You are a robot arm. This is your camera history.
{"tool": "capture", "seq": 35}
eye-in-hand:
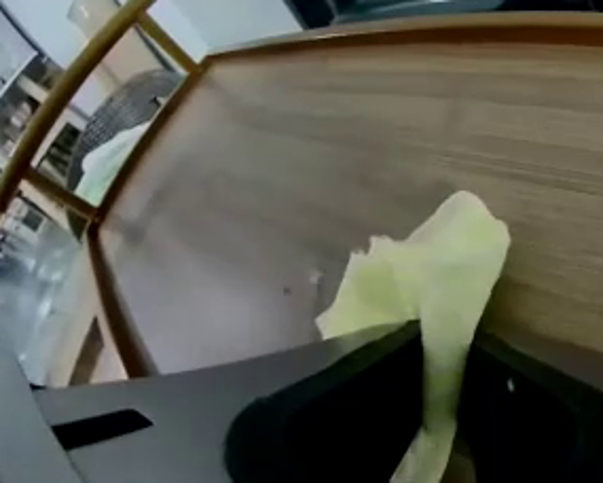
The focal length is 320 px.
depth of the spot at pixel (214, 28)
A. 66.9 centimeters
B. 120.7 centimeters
A
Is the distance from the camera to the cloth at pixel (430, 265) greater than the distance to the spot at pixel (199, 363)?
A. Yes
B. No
B
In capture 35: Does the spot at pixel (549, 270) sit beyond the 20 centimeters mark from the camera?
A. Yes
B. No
B
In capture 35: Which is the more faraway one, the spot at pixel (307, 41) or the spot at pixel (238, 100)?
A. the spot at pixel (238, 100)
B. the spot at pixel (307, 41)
A
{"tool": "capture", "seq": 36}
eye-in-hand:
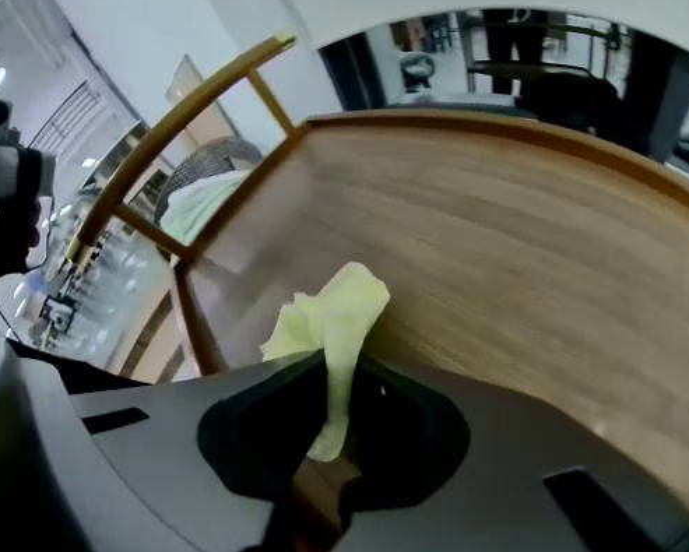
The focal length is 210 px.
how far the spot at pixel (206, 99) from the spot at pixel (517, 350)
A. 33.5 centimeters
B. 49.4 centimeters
A
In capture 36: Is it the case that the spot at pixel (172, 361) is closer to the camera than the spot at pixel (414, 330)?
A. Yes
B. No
B
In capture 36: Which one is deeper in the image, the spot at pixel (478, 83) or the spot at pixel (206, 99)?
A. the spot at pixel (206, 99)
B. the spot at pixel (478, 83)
B
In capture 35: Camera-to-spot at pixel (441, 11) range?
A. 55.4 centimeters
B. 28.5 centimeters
A
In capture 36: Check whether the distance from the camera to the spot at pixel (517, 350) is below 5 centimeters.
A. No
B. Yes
A
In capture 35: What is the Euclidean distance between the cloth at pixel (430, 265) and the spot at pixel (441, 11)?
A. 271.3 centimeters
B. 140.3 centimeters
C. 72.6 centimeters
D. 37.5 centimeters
C
